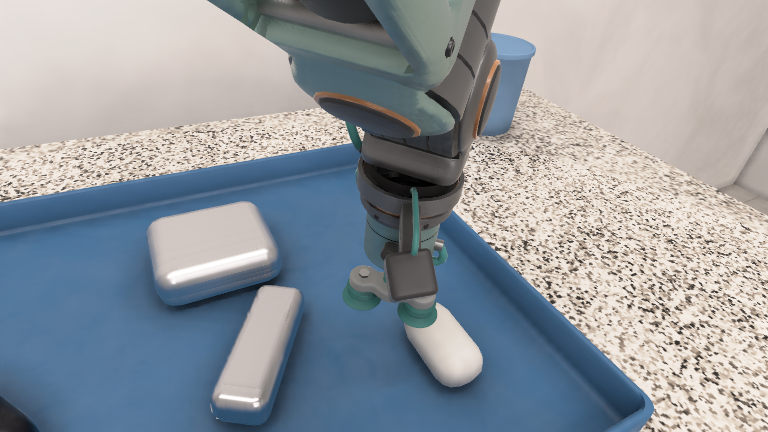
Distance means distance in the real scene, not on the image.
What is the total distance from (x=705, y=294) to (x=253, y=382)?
54.6 centimetres

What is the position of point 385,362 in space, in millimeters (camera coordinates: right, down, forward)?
(1, 142, 445)

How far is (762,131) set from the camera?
2.47 meters

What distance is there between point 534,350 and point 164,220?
423 millimetres

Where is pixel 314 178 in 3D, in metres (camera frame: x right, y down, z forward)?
(-0.106, -0.057, 0.704)

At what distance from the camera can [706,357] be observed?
1.615 feet

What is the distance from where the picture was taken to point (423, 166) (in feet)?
0.91

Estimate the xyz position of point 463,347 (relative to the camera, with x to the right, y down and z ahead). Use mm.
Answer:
(72, 119, 416)

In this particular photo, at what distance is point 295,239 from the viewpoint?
0.58 meters

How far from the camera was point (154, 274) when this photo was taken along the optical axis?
1.519ft

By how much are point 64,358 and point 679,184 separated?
2.977 feet

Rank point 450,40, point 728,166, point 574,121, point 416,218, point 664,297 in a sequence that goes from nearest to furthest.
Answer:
point 450,40 → point 416,218 → point 664,297 → point 574,121 → point 728,166

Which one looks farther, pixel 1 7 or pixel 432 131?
pixel 1 7

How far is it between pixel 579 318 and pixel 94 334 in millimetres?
509

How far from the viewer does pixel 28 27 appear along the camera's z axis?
79.7cm

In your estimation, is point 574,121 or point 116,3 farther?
point 574,121

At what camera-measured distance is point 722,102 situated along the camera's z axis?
6.862ft

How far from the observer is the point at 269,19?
140mm

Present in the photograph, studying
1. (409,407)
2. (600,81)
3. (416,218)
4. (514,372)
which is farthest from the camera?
(600,81)

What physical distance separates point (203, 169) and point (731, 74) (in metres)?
2.29

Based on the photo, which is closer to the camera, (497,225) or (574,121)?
(497,225)

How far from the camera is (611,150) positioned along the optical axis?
886 mm

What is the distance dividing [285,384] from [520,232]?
387 mm
